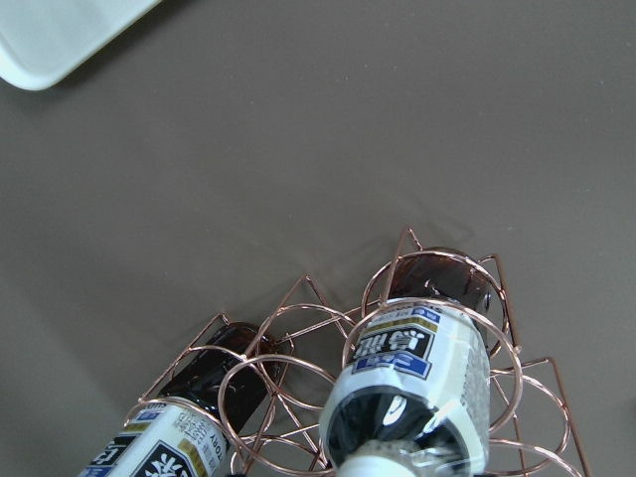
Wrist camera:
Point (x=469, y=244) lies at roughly 32.9 centimeters from the camera.
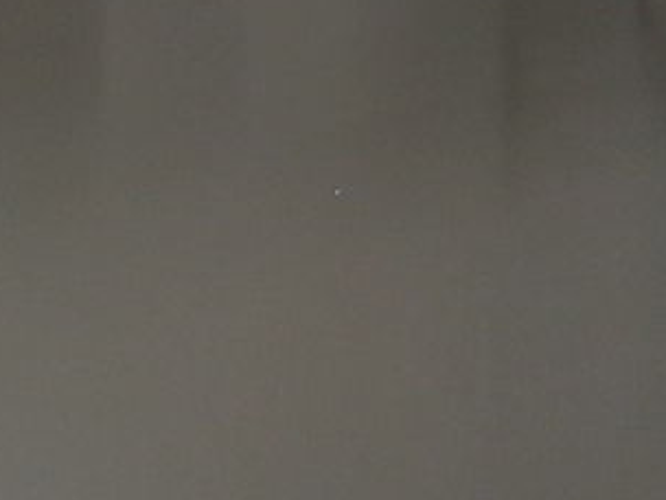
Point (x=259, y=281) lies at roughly 37.0 centimeters from the camera.
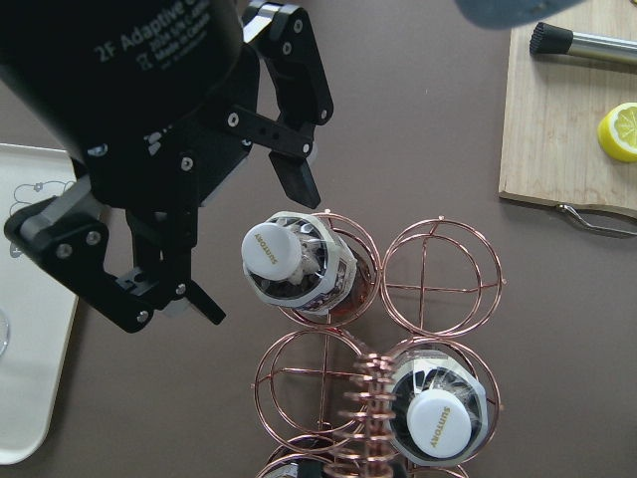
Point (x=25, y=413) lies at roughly 43.5 centimeters from the camera.
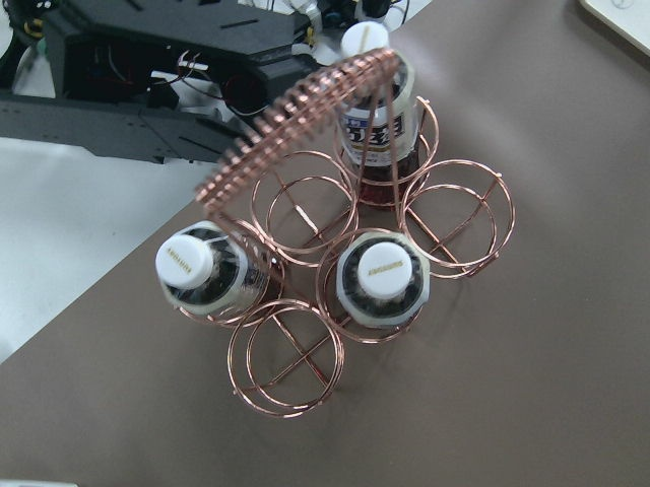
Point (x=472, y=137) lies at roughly 50.0 centimeters from the camera.
